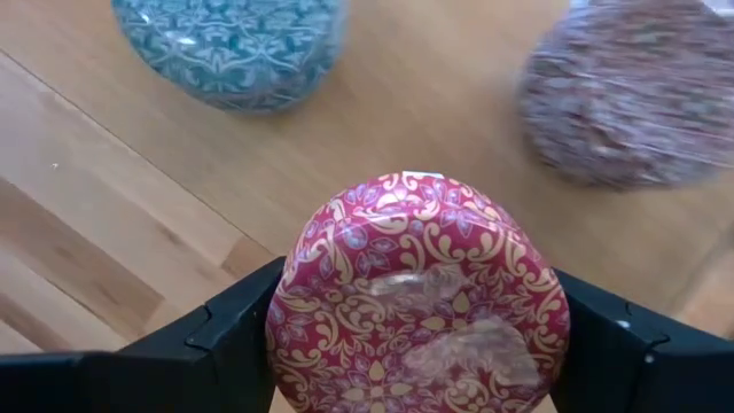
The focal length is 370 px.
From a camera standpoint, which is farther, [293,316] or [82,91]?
[82,91]

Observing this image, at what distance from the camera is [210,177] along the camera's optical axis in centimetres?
28.4

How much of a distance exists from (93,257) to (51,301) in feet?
0.154

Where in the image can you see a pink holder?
[637,92]

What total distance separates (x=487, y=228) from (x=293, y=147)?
238mm

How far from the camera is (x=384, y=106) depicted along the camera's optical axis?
28.6 cm

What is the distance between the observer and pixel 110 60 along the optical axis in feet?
0.924

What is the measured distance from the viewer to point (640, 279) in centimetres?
29.2

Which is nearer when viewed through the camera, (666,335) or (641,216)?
(666,335)

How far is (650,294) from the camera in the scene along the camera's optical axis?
29.2 cm

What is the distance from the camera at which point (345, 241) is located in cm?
6.7

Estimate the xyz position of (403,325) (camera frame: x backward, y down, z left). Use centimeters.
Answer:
(-7.1, 2.3, -0.6)

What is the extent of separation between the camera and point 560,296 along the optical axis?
0.237 feet

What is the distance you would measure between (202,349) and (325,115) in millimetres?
246

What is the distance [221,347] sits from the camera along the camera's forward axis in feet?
0.203

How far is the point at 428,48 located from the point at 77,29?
270mm

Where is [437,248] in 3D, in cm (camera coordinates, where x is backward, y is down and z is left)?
(-6.7, 0.7, -1.1)
